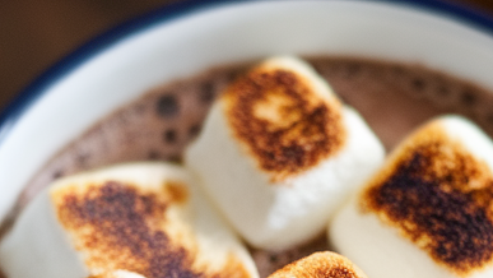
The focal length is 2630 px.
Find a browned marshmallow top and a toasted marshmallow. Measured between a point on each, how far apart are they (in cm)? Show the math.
Browned marshmallow top: at (143, 235), depth: about 30.2 cm
Toasted marshmallow: at (129, 237), depth: about 30.1 cm
Gap across the image: about 0.2 cm
Depth gap = 30.2 - 30.1 = 0.1 cm
Straight-line distance = sqrt(gap across the image^2 + depth gap^2) = sqrt(0.2^2 + 0.1^2) = 0.2 cm
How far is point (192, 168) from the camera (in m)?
0.313
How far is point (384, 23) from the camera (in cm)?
32.0
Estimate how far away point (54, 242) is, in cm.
29.9
